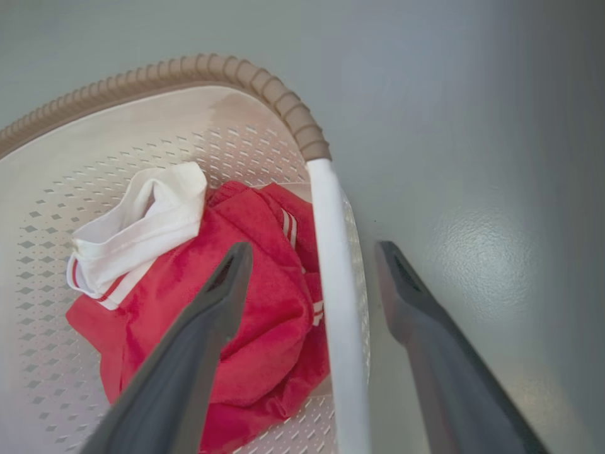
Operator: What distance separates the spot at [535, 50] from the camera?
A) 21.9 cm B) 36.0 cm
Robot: A
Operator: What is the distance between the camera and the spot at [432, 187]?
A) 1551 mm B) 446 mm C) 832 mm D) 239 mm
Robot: D
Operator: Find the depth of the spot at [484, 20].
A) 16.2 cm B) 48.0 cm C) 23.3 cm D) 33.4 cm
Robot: C
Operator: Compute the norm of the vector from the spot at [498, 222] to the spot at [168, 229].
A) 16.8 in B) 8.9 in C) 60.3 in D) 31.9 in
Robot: B
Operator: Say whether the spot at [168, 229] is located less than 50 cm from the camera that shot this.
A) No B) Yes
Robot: B
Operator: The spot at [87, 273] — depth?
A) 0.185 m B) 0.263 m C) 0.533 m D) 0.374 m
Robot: A
